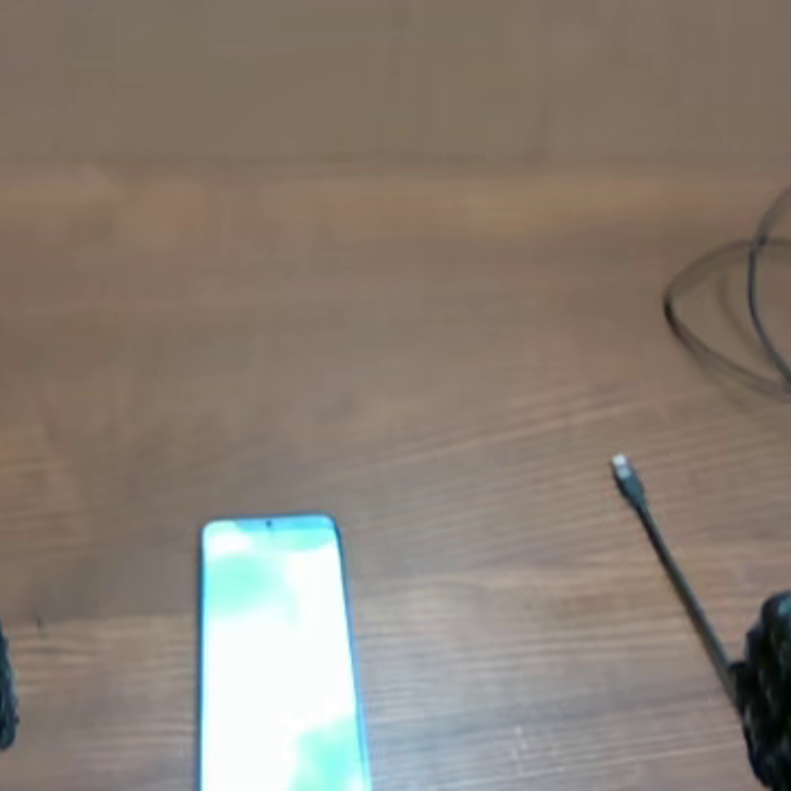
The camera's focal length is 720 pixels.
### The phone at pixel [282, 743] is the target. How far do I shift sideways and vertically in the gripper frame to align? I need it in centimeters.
left 3.4, then down 21.7

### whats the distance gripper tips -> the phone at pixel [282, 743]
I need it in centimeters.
26.9

